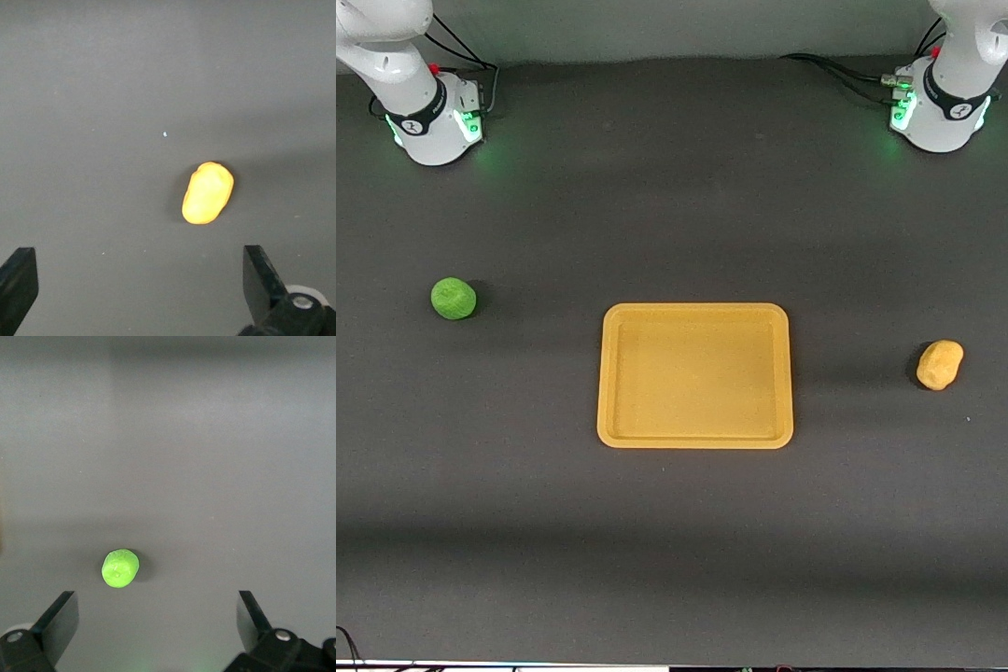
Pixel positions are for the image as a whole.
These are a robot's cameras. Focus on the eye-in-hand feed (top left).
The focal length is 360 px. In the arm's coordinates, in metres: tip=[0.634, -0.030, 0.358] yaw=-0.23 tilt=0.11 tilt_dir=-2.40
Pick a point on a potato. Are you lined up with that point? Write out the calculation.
Potato: at (208, 194)
Going straight down, the gripper lands at: (171, 133)
Offset right in the picture ≈ 0.051 m
Offset up in the picture ≈ -0.077 m
Picture right, in the arm's axes = (cos(yaw), sin(yaw)) = (cos(-0.23), sin(-0.23)) = (0.974, -0.228)
Picture up, in the arm's axes = (-sin(yaw), cos(yaw)) = (0.228, 0.974)
Move = offset right * picture right + offset up * picture up = 0.051 * (0.974, -0.228) + (-0.077) * (0.228, 0.974) = (0.032, -0.087) m
Goal = tip + move = (0.634, -0.030) + (0.032, -0.087) = (0.666, -0.117) m
Length of the move = sqrt(0.032^2 + (-0.087)^2) = 0.093 m
Lined up (within 0.02 m)? 0.093 >= 0.02, so no
